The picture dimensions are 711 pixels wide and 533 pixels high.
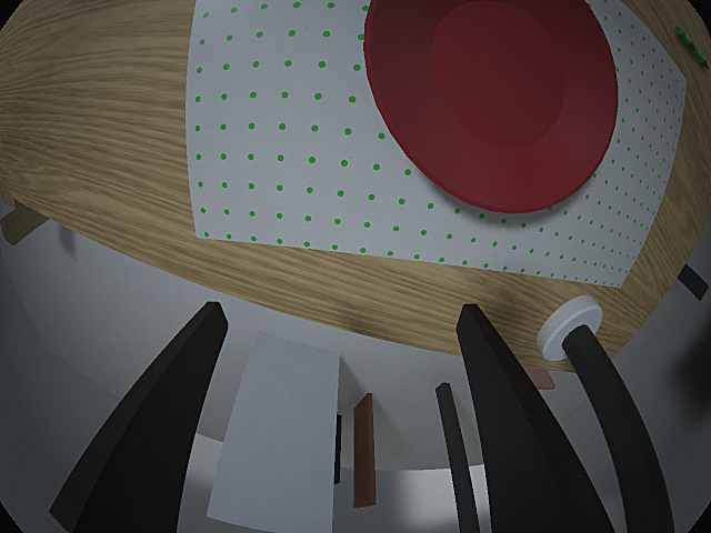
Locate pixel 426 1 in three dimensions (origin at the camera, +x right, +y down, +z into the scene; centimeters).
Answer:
(3.7, -14.1, 8.7)

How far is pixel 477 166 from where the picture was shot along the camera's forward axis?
5.45 inches

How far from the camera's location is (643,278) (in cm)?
20.3

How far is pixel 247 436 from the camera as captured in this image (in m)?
1.02

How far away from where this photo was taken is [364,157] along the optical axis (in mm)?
149

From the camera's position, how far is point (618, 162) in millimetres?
134

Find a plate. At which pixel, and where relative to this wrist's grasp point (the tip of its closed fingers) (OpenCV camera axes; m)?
[494,94], offset (0.091, -0.125, 0.007)

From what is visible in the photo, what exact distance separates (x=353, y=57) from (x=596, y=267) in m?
0.28

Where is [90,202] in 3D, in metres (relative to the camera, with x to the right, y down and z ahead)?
(-0.247, -0.060, 0.154)

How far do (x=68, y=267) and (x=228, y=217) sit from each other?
8.657 ft

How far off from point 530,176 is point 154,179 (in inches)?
10.30

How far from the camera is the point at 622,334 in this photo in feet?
0.87

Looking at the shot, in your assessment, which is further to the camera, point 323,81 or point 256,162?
point 256,162

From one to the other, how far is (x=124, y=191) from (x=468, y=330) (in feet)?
0.84

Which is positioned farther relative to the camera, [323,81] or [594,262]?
[594,262]

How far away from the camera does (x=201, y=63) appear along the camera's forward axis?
0.361 feet

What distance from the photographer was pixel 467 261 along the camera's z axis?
0.623 ft
